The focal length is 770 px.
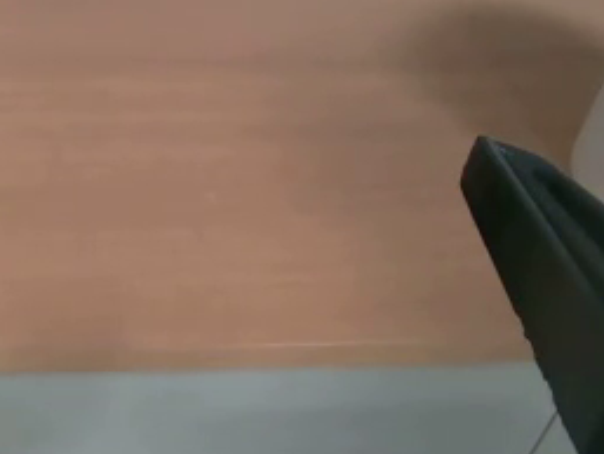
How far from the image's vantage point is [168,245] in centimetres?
39.6

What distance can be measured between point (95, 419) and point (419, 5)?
42.2cm

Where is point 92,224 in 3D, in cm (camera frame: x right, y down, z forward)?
(-11.3, -0.1, 40.0)

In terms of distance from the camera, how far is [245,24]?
0.581 metres

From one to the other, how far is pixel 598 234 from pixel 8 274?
1.040 feet

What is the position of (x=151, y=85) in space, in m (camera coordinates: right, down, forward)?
(-0.102, -0.096, 0.505)

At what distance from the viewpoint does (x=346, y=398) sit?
393mm

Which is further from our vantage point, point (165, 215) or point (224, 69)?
point (224, 69)

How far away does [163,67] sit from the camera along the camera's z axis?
1.718ft

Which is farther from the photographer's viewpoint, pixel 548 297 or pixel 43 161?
pixel 43 161

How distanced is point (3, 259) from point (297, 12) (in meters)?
0.329

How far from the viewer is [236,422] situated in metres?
0.396

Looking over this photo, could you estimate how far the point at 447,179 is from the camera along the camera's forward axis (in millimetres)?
467

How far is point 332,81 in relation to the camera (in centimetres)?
53.4

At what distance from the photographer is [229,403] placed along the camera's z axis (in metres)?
0.380

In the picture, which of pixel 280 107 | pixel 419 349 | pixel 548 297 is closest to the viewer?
pixel 548 297

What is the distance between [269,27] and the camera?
581 millimetres

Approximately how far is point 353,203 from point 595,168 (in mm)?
133

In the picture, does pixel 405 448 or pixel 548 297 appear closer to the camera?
pixel 548 297

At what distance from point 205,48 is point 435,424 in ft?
0.974

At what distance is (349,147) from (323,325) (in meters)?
0.144

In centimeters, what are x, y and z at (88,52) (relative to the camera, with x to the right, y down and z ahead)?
(-15.3, -12.6, 52.6)

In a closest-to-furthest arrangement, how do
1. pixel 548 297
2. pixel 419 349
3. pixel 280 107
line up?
pixel 548 297
pixel 419 349
pixel 280 107
